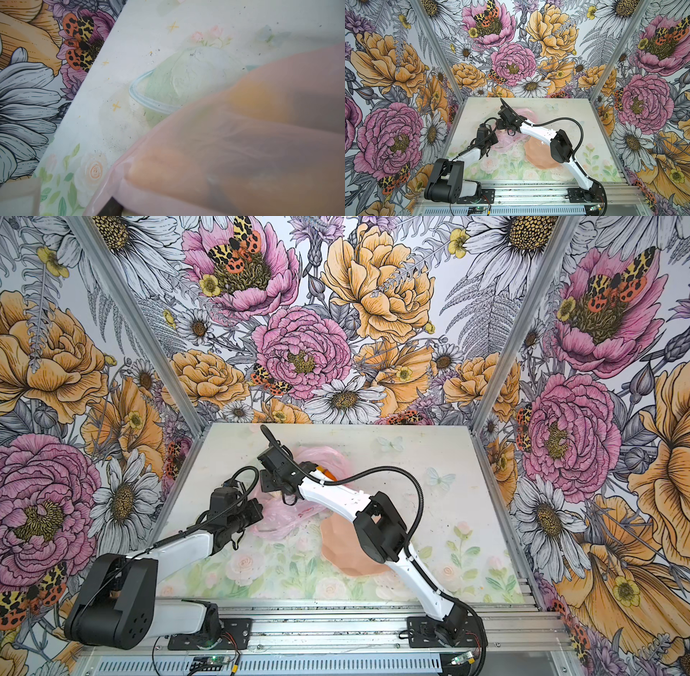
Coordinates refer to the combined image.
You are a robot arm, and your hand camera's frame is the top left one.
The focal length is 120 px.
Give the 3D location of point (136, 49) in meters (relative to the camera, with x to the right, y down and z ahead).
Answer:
(-0.082, -0.152, 0.304)

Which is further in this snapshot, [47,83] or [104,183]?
[47,83]

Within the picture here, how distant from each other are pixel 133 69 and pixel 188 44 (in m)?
0.137

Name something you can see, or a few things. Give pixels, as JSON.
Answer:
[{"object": "orange fruit", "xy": [252, 99]}]

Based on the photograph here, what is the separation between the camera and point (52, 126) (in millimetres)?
366

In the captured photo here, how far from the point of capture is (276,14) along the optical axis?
21.2 centimetres

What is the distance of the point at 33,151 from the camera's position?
34.4cm

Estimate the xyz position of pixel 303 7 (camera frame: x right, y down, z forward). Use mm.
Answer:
(220, -164, 200)

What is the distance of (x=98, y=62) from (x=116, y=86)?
11.1cm

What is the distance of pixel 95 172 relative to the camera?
248 millimetres

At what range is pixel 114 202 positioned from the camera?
6.9 cm

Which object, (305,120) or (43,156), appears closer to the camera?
(305,120)

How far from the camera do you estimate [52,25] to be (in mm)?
305

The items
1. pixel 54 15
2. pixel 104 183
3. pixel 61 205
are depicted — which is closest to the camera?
pixel 104 183

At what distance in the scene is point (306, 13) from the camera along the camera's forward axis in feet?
0.644

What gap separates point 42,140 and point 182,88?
43.5cm

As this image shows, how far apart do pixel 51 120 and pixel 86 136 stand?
18.2 cm

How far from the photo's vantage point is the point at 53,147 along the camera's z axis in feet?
1.015
